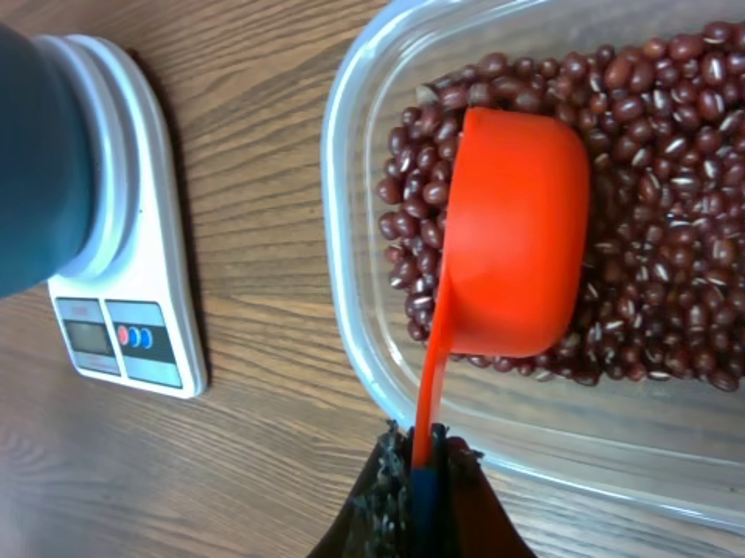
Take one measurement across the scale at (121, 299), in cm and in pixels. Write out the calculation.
Physical span: about 21.4 cm
Edges: (81, 36), (136, 388)
Span in the image = sqrt((136 - 81)^2 + (388 - 36)^2) = 356 px
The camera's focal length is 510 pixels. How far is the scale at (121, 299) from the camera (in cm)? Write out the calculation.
Depth = focal length * physical span / span in the image = 510 * 21.4 / 356 = 30.7 cm
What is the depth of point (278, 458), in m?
0.283
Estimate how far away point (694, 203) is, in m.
0.135
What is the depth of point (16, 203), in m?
0.231
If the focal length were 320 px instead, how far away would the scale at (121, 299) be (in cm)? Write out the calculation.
Depth = focal length * physical span / span in the image = 320 * 21.4 / 356 = 19.2 cm
